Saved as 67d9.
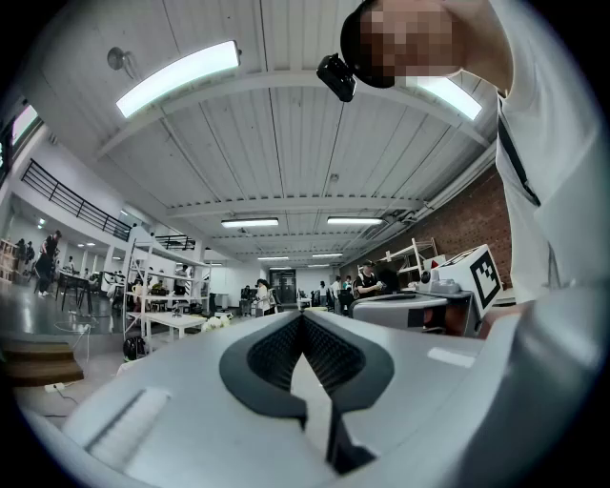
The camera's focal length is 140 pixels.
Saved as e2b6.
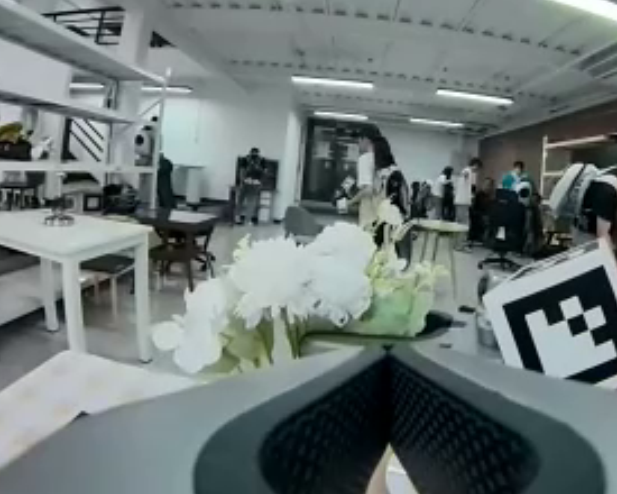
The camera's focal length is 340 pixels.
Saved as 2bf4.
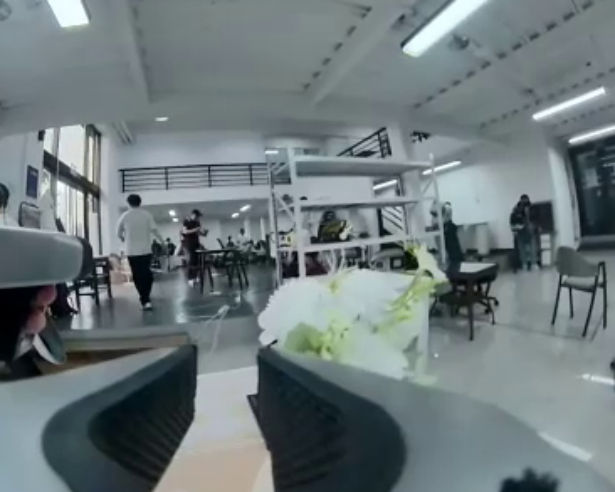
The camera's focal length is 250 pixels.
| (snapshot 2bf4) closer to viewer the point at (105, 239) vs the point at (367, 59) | The point at (367, 59). |
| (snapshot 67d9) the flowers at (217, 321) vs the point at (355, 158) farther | The point at (355, 158). |
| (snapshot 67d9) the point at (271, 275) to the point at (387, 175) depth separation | 3.47 m. |
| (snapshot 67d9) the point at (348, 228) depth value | 4.33 m. |
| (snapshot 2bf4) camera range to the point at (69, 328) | 2.05 m. |
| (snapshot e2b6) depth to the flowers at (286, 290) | 0.20 m. |
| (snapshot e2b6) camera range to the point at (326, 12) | 3.24 m. |
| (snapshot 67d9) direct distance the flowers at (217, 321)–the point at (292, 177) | 2.18 m. |
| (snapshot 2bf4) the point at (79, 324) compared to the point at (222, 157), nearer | The point at (79, 324). |
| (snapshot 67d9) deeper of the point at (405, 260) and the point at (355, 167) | The point at (405, 260). |
